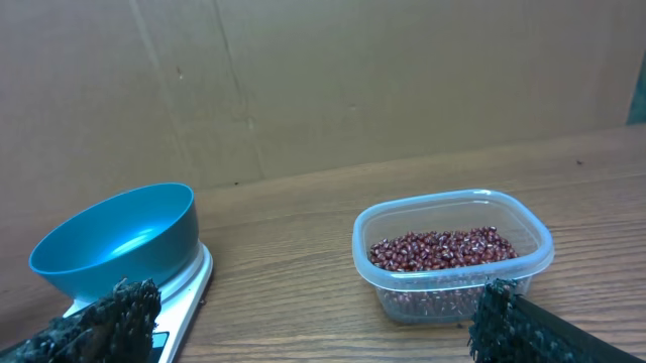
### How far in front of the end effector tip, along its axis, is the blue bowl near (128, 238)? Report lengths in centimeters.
28.3 cm.

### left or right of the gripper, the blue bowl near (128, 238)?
Left.

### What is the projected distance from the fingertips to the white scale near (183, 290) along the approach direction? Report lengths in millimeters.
201 mm.

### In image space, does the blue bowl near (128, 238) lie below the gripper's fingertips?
No.

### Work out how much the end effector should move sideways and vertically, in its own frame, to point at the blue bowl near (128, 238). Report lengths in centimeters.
Left: 25.3 cm, down: 17.6 cm.

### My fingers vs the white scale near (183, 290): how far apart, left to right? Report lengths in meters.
Left: 0.151 m.

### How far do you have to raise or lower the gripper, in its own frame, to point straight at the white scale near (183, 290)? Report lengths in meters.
Down: 0.188 m.

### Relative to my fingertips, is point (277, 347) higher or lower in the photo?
Lower.

